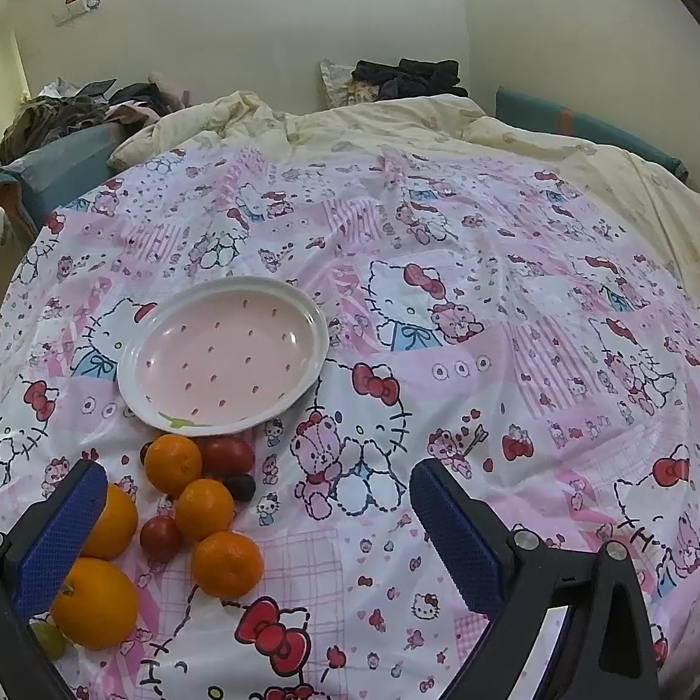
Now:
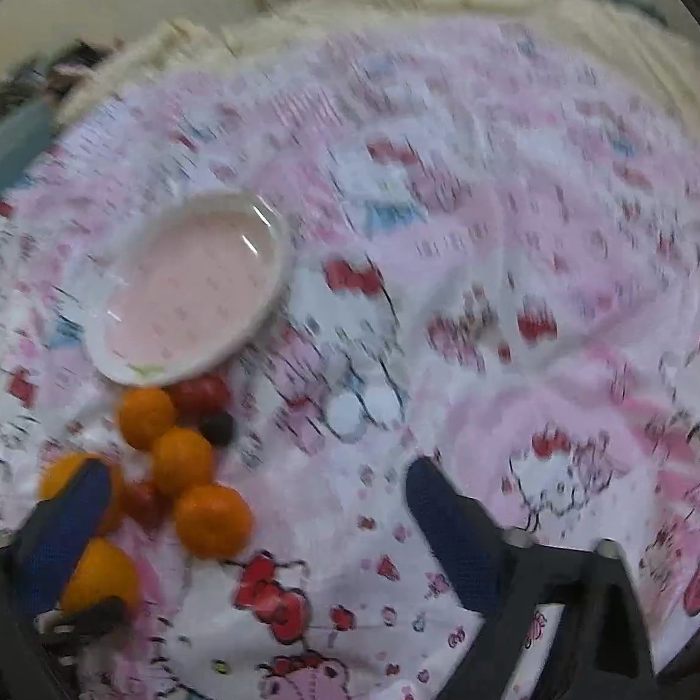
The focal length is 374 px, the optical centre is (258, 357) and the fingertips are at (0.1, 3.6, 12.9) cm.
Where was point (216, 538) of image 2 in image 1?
[235, 578]
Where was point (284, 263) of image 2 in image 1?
[319, 359]
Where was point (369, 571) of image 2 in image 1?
[363, 620]
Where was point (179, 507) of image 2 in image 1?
[197, 547]
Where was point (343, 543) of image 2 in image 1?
[341, 596]
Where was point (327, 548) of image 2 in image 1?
[326, 600]
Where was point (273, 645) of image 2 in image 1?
[271, 676]
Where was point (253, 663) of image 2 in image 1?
[247, 691]
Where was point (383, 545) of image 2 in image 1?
[377, 601]
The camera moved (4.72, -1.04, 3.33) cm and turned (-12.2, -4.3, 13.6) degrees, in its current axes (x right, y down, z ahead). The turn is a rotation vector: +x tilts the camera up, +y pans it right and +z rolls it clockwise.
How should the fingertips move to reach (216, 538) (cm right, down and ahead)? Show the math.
Same point in image 1: (235, 578)
Lens distortion: too large to triangulate
Depth ≈ 17.6 cm
Right of the camera ≈ -2.2 cm
Down from the camera ≈ 9.4 cm
Offset = (right, down, depth) − fingertips = (-2.2, 9.4, 17.6) − (0.1, 3.6, 12.9) = (-2.3, 5.8, 4.7) cm
Between the fingers? no
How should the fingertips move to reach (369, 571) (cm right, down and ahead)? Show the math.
Same point in image 1: (363, 620)
Lens distortion: too large to triangulate
Depth ≈ 15.0 cm
Right of the camera ≈ 5.3 cm
Down from the camera ≈ 10.1 cm
Offset = (right, down, depth) − fingertips = (5.3, 10.1, 15.0) − (0.1, 3.6, 12.9) = (5.2, 6.5, 2.1) cm
Between the fingers? no
